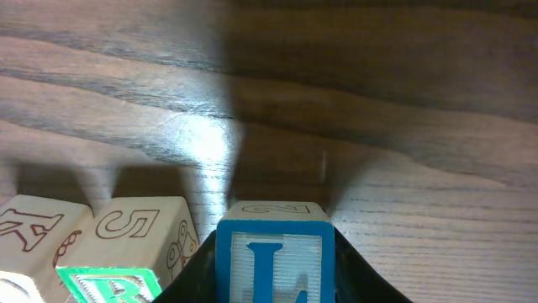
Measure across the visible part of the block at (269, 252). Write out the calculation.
True size ≈ 3.1 cm
Endpoints: (216, 252), (334, 252)
Apparent size = 334 − 216 = 118 px
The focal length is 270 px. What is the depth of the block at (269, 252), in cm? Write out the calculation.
Depth = focal length × true size / apparent size = 270 × 3.1 / 118 = 7.1 cm
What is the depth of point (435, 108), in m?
0.077
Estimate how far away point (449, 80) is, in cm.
7.3
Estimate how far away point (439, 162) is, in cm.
8.6
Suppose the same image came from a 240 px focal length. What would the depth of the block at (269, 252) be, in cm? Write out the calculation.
Depth = focal length × true size / apparent size = 240 × 3.1 / 118 = 6.3 cm
